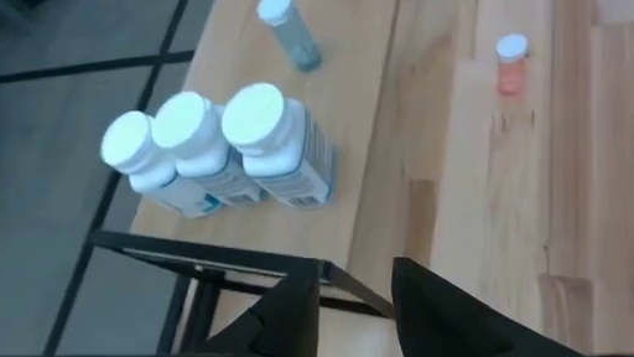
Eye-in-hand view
Viewing this image upside down (turned, not mirrored), which side of the small pale-blue-capped bottle at (279, 13) is the small pale bottle at (513, 44) on, left or right? -> Left
If the small pale bottle at (513, 44) and the small pale-blue-capped bottle at (279, 13) traded places, would the small pale-blue-capped bottle at (279, 13) end up to the right or left of the small pale bottle at (513, 44)? -> Right
